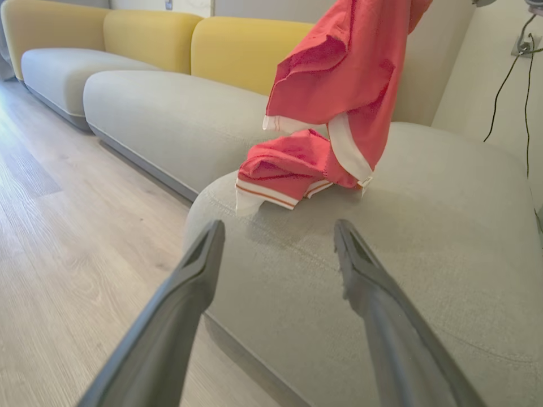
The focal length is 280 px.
So which is further, the spot at pixel (245,68) or the seat at (436,238)? Answer in a sentence.
Between the spot at pixel (245,68) and the seat at (436,238), the greater distance from the camera belongs to the spot at pixel (245,68).
Relative to the camera, is the spot at pixel (495,249) nearer than the spot at pixel (252,36)?
Yes
how far is the seat at (436,238) from the spot at pixel (495,249) in real life
No need to be exact. Answer in a sentence.
Going straight from the spot at pixel (495,249) to the seat at (436,238) covers 8 centimetres.
Tell me the distance between the camera and the spot at pixel (542,280). No need to be exact. Answer in a sentence.
The camera sees the spot at pixel (542,280) at a depth of 33 centimetres.
what depth is the spot at pixel (31,74) at
No need to be exact. Answer in a sentence.
The estimated depth of the spot at pixel (31,74) from the camera is 178 centimetres.
Say whether the spot at pixel (454,47) is located less than 200 centimetres from the camera that shot this.
Yes
From the spot at pixel (245,68), how far is the spot at pixel (542,280)? No need to be exact. Answer in a sentence.
Measured point to point, the spot at pixel (245,68) and the spot at pixel (542,280) are 138 centimetres apart.
Please tell me the depth of the spot at pixel (479,135) as seen from the camera. No need to be exact. Answer in a sentence.
Looking through the camera, the spot at pixel (479,135) is about 115 centimetres away.
